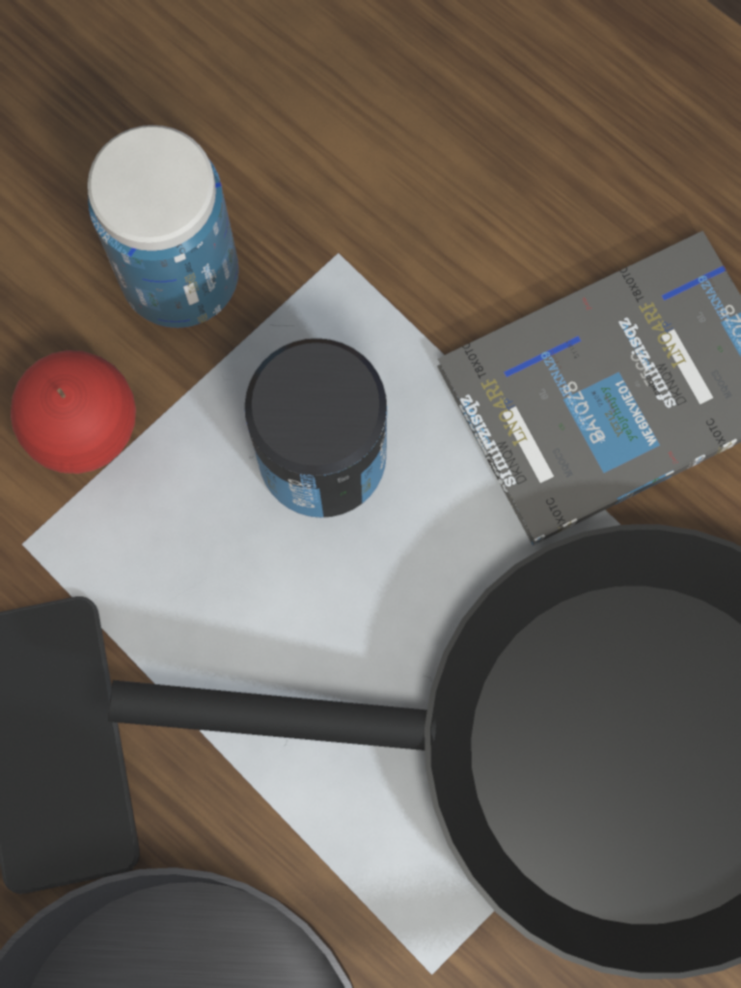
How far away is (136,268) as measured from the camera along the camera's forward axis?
35.67 inches

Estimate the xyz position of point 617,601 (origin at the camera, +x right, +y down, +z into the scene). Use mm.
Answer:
(139, 61, 958)

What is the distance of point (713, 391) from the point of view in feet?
3.200

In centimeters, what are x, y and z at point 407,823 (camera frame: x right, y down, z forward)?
(2.0, 18.2, 93.5)

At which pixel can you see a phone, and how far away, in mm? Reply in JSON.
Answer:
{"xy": [60, 752], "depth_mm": 936}

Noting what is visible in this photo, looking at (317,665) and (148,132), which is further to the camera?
(317,665)

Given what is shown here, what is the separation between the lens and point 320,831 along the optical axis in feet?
3.064

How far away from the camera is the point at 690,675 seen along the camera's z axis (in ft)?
3.111

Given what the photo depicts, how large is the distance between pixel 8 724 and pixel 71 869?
8.8cm

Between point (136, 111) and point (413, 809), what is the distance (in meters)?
0.450

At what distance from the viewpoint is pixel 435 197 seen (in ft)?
3.345

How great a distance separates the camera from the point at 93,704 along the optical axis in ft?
3.091

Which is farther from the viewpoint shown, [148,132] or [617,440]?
[617,440]

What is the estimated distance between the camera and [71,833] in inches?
36.47

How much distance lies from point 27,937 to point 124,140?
0.406 metres

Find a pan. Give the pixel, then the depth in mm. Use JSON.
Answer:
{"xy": [568, 746], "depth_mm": 940}

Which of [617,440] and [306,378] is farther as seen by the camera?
[617,440]

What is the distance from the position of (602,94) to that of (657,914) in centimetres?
48.6

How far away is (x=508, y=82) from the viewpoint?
40.81 inches
